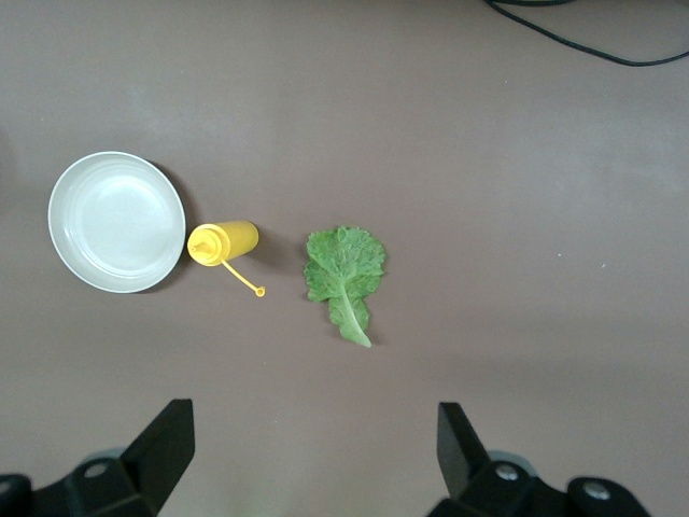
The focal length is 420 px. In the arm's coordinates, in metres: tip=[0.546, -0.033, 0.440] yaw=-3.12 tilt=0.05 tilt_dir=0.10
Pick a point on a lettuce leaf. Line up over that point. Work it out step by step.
Lettuce leaf: at (345, 269)
Spot straight below the gripper: (351, 266)
Offset right in the picture ≈ -0.008 m
Offset up in the picture ≈ -0.004 m
Picture right, in the arm's axes = (cos(yaw), sin(yaw)) = (cos(-3.12), sin(-3.12)) = (-1.000, -0.022)
Picture up, in the arm's axes = (-sin(yaw), cos(yaw)) = (0.022, -1.000)
Move = offset right × picture right + offset up × picture up = -0.008 × (-1.000, -0.022) + (-0.004) × (0.022, -1.000) = (0.008, 0.004) m
Goal = tip + move = (0.546, -0.033) + (0.008, 0.004) = (0.554, -0.029) m
Distance to move = √(0.008² + 0.004²) = 0.009 m
Lined up to begin with (within 0.02 m)? 0.009 < 0.02, so yes
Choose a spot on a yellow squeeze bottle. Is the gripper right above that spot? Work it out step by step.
Yellow squeeze bottle: at (223, 242)
Spot straight below the gripper: (351, 266)
Offset right in the picture ≈ -0.142 m
Offset up in the picture ≈ 0.043 m
Picture right, in the arm's axes = (cos(yaw), sin(yaw)) = (cos(-3.12), sin(-3.12)) = (-1.000, -0.022)
Picture up, in the arm's axes = (-sin(yaw), cos(yaw)) = (0.022, -1.000)
Move = offset right × picture right + offset up × picture up = -0.142 × (-1.000, -0.022) + 0.043 × (0.022, -1.000) = (0.143, -0.040) m
Goal = tip + move = (0.546, -0.033) + (0.143, -0.040) = (0.689, -0.073) m
Distance to move = √(0.143² + (-0.040)²) = 0.148 m
Lined up (within 0.02 m)? 0.148 ≥ 0.02, so no
